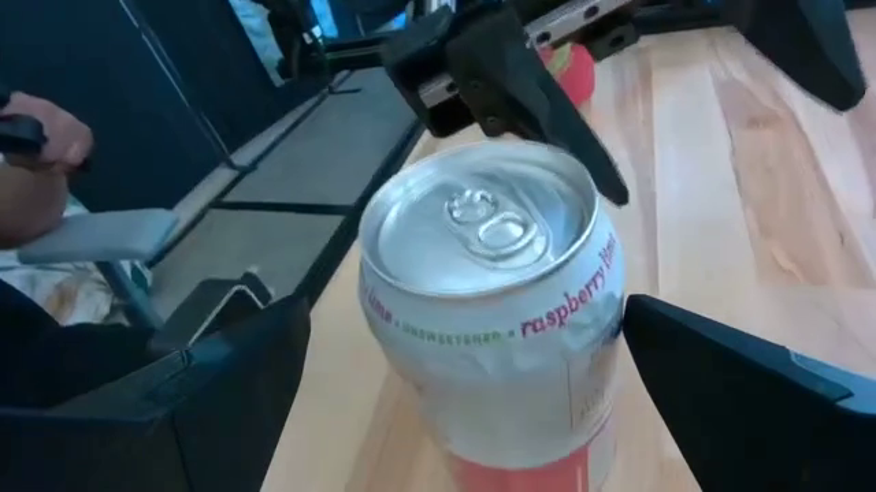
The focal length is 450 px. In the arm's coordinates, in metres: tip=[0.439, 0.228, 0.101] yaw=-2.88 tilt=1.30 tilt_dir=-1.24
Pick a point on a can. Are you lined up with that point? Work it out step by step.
Can: pixel (486, 302)
Where the gripper would land, going straight down: (478, 321)
Error right in the picture ~ 0.004 m
Error up in the picture ~ -0.011 m (measured parallel to the ground, though from here the point appears above the landing spot)
Picture right, in the arm's axes = (cos(yaw), sin(yaw)) = (cos(-2.88), sin(-2.88)) = (-0.966, -0.259)
Picture up, in the arm's axes = (-sin(yaw), cos(yaw)) = (0.259, -0.966)
Move = error right * picture right + error up * picture up = 0.004 * (-0.966, -0.259) + (-0.011) * (0.259, -0.966) = (-0.007, 0.010) m
New position = tip + move = (0.439, 0.228) + (-0.007, 0.010) = (0.432, 0.238) m
Distance to move = sqrt((-0.007)**2 + 0.010**2) = 0.012 m
Lined up (within 0.02 m)? 0.012 < 0.02, so yes
